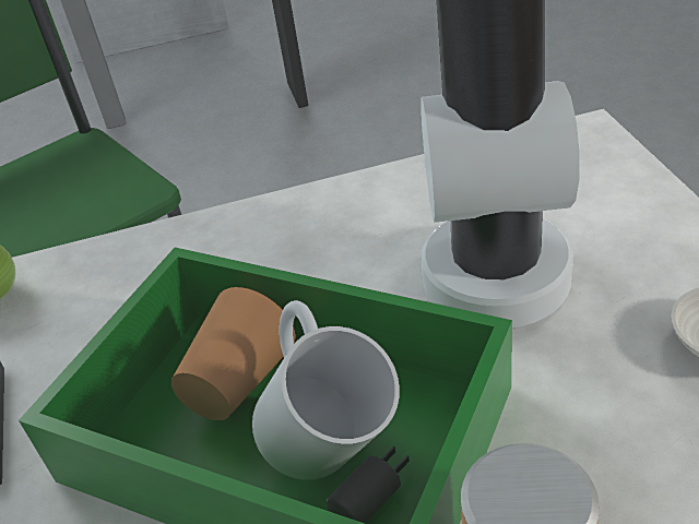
How far does the mug at (324, 395) lie from the point of view of this shot?
61.6 centimeters
I want to know how far the charger at (367, 488) is from the camera.
55.0 centimeters
How far is the cup at (229, 354) from me, looking through this camera?
61.3 centimeters
Figure out whether the point at (46, 384) or the point at (351, 485) is nearer the camera.
the point at (351, 485)
Tell me the distance from the viewpoint to the point at (56, 385).
59.5 centimeters
How far are the charger at (367, 488) and the mug at (324, 395) from each other?
8.9 centimeters
